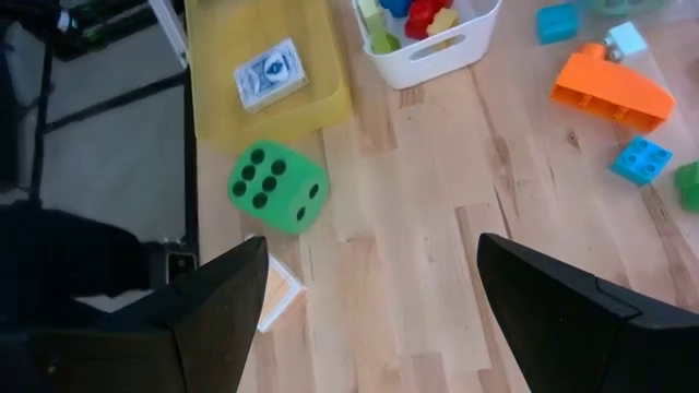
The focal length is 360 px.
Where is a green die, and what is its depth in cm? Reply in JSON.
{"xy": [277, 181], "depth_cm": 35.2}
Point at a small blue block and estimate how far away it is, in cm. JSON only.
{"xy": [641, 162], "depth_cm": 31.1}
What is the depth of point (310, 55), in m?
0.472
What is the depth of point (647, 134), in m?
0.332
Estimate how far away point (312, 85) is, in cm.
46.0
